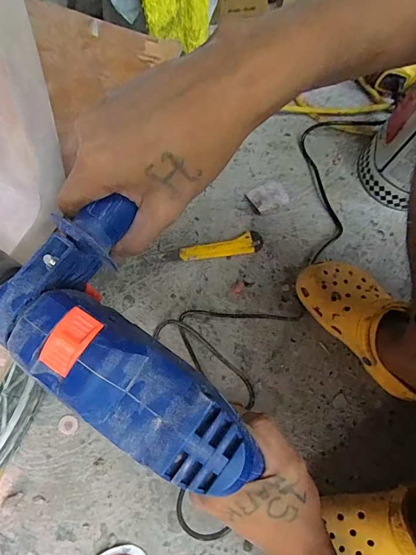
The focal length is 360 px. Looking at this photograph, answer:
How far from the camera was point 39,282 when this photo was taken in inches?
7.70

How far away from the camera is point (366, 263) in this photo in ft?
2.186

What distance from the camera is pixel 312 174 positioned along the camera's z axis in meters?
0.722

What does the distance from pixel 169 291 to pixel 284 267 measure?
0.203 metres

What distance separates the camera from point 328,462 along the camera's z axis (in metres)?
0.528

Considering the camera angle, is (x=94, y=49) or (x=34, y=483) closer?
(x=94, y=49)

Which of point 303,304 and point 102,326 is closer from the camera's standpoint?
point 102,326

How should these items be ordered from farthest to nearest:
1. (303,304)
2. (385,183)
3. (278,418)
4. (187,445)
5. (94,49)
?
(385,183)
(303,304)
(278,418)
(94,49)
(187,445)

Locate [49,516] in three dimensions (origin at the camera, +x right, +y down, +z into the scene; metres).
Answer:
(-0.218, 0.331, 0.425)

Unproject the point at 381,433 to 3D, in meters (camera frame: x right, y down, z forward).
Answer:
(0.261, 0.241, 0.545)

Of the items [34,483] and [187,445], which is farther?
[34,483]

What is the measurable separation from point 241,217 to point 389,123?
31.0 cm

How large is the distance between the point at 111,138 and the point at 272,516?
9.80 inches

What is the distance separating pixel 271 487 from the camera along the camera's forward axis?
0.225 metres

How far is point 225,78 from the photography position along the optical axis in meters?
0.199

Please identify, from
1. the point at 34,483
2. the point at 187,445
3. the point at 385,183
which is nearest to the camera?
the point at 187,445

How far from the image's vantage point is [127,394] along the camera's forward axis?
7.12 inches

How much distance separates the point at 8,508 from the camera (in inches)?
16.55

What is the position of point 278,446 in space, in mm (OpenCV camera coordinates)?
(48, 116, 234)

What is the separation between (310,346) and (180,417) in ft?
1.488

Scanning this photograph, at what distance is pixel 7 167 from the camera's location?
0.251 m

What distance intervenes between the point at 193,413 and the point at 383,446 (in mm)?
486

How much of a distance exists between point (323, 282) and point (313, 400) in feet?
0.607
